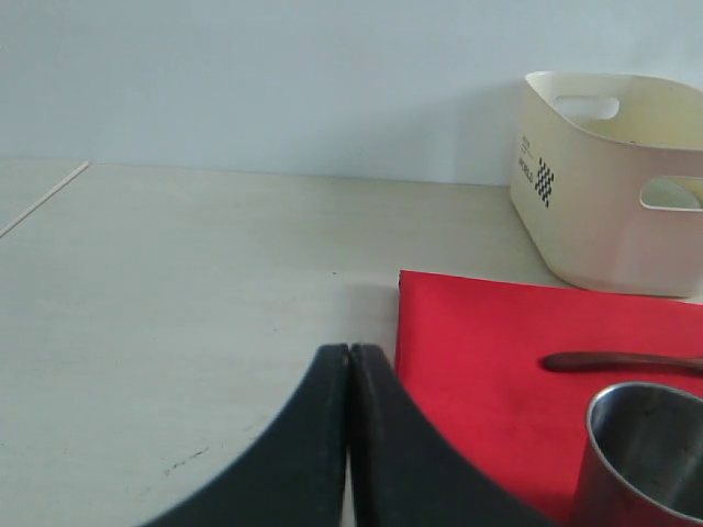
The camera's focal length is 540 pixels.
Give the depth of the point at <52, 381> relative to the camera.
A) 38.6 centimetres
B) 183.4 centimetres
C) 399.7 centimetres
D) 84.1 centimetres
A
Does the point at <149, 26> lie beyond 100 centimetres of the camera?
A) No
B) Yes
A
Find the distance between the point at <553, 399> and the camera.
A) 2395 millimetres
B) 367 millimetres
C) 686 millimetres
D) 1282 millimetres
B
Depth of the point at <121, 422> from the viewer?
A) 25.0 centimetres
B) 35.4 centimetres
B
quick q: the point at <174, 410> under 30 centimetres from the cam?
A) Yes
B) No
B
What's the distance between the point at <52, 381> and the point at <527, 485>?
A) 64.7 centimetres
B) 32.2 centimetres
B
